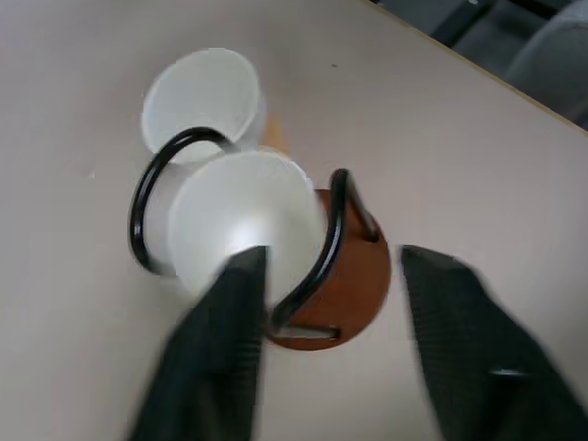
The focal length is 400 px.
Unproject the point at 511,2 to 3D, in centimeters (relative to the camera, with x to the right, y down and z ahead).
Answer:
(48.8, -49.1, 90.3)

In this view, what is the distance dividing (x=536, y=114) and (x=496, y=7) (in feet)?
2.796

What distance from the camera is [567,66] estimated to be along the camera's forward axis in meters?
0.352

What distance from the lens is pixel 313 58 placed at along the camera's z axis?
11.76 inches

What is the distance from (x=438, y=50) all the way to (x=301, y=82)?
0.097 m

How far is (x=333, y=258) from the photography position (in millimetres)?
156

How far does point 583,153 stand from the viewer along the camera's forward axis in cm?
23.7

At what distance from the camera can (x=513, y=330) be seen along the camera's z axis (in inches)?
2.64

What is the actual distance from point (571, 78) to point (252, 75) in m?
0.311

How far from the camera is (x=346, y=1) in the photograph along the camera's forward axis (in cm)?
30.2

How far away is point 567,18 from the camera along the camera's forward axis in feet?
1.098

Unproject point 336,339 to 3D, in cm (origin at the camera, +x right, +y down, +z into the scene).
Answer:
(2.5, 7.2, 24.0)

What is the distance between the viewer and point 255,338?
80 millimetres

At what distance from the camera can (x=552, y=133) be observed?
244 millimetres

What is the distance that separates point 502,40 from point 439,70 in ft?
2.604

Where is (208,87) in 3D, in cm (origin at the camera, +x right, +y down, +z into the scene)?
(-4.7, -7.3, 22.2)

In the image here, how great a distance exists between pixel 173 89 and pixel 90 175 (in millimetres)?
148

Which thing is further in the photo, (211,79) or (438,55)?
(438,55)

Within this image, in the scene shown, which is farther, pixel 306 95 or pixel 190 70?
pixel 306 95

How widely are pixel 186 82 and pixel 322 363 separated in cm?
18.3
